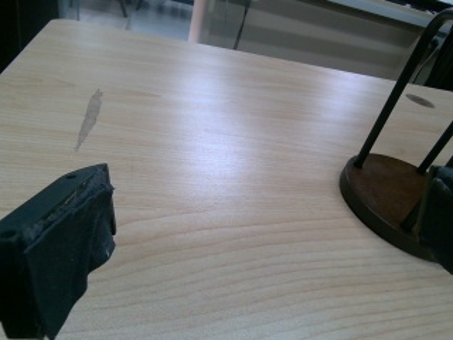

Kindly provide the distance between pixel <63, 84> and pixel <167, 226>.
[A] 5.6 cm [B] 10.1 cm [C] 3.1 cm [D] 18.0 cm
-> [D] 18.0 cm
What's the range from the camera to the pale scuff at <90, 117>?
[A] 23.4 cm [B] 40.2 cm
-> [A] 23.4 cm
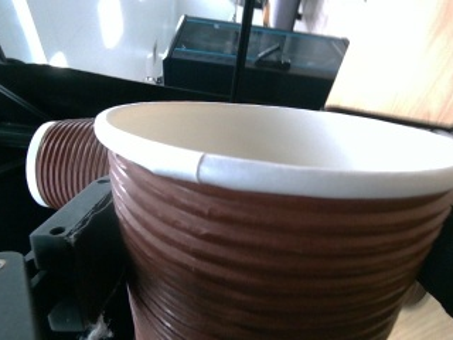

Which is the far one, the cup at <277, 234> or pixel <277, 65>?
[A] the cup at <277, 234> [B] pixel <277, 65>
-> [B] pixel <277, 65>
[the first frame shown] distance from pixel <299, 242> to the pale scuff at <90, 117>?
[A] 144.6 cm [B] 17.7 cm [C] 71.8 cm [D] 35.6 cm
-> [B] 17.7 cm
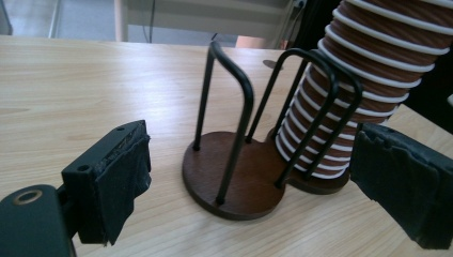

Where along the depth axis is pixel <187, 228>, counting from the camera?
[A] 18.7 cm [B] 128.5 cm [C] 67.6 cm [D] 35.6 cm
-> [A] 18.7 cm
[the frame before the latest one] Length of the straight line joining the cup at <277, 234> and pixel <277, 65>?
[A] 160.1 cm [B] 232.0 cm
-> [A] 160.1 cm
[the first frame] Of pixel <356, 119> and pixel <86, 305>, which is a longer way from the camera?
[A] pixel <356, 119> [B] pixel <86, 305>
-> [A] pixel <356, 119>
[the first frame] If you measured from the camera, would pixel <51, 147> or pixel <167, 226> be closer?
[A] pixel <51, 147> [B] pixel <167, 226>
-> [B] pixel <167, 226>
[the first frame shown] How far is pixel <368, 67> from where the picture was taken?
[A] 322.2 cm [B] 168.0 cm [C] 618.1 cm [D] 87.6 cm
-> [B] 168.0 cm
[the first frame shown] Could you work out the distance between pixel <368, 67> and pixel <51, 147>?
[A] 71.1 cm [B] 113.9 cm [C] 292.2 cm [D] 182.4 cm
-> [D] 182.4 cm
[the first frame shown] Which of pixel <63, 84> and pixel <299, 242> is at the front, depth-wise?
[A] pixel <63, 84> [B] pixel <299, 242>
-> [B] pixel <299, 242>
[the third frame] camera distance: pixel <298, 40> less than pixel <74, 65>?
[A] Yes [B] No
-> [B] No
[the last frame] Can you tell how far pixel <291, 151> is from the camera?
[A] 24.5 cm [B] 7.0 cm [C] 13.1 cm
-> [A] 24.5 cm
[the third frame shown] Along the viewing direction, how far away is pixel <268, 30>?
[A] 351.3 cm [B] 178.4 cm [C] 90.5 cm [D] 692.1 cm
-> [B] 178.4 cm
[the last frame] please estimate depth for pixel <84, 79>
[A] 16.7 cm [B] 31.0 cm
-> [B] 31.0 cm
